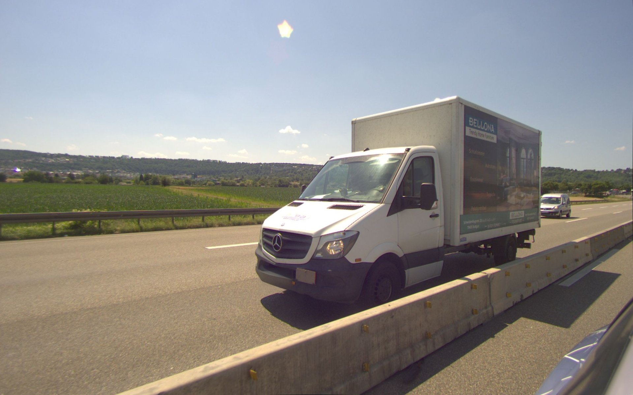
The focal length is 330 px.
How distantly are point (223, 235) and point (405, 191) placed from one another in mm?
8421

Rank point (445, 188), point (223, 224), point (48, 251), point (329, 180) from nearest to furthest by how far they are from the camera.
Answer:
point (445, 188) < point (329, 180) < point (48, 251) < point (223, 224)

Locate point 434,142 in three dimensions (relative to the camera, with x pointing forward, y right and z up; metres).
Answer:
(5.59, 2.09, 0.85)

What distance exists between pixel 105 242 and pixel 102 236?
1.47 metres

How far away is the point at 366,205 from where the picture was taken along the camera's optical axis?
173 inches

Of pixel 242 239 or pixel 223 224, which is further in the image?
pixel 223 224

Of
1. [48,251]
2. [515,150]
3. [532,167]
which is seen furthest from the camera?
[48,251]

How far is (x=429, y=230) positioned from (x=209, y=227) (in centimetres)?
1127

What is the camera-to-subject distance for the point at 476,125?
5.36 m

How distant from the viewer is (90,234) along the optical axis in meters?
11.4

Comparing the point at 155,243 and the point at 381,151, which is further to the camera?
the point at 155,243

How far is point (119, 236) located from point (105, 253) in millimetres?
3110

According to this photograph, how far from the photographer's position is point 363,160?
17.9 ft

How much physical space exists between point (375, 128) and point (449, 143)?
164cm

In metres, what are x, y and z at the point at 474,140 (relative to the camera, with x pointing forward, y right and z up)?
(5.31, 2.64, 0.84)

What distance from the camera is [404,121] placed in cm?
606

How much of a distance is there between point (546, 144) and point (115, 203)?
47306 millimetres

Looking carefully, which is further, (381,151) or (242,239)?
(242,239)

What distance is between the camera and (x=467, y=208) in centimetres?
518

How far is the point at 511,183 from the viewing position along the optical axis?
6353 mm

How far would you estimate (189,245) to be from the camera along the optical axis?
9.49 metres

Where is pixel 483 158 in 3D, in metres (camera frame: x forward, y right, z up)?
(5.51, 2.88, 0.56)

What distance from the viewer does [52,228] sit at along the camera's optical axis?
1109cm
